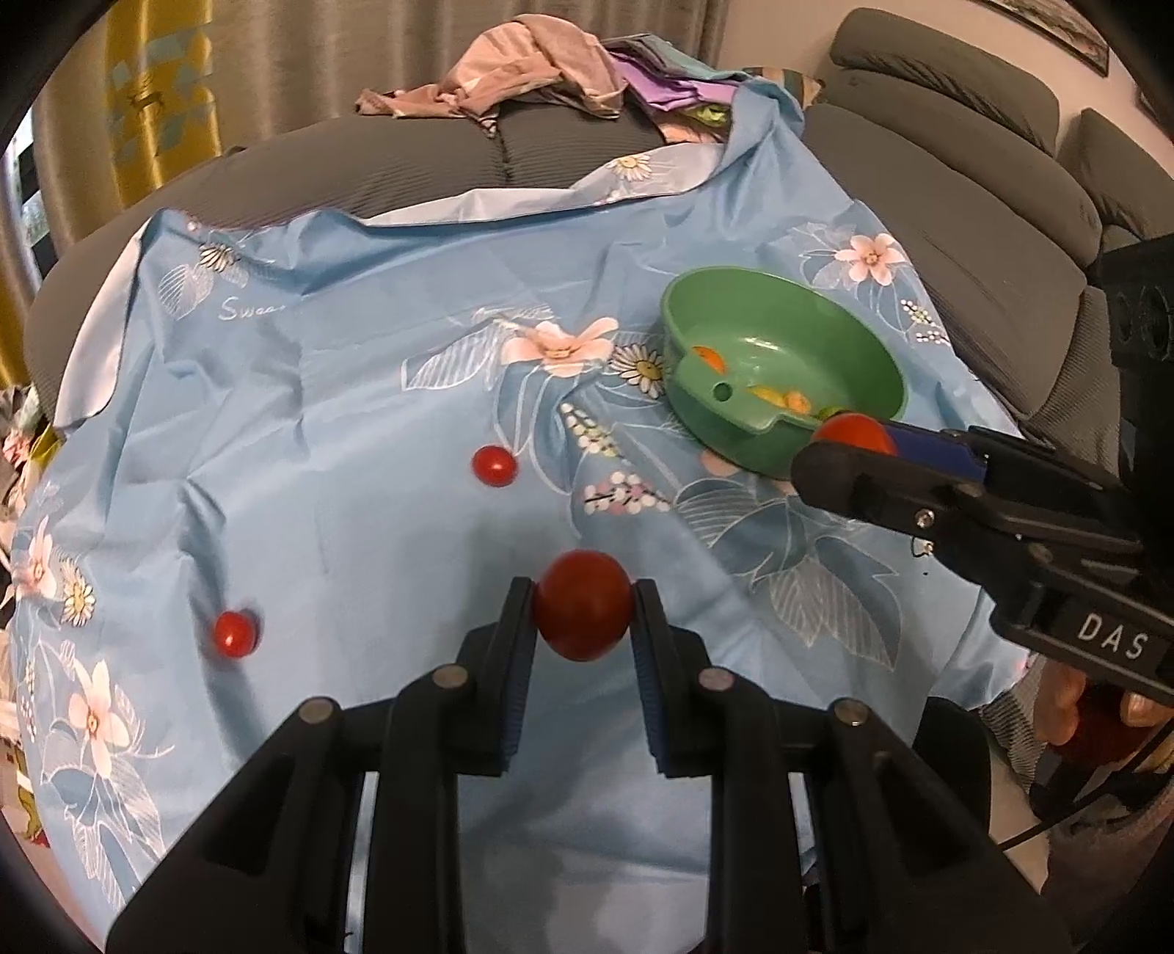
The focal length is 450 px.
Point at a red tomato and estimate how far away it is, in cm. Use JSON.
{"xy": [582, 605], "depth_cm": 10.2}
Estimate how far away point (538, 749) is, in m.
0.183
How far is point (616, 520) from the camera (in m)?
0.249
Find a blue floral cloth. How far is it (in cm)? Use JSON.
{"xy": [353, 411], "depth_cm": 29.0}
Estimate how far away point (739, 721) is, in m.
0.064
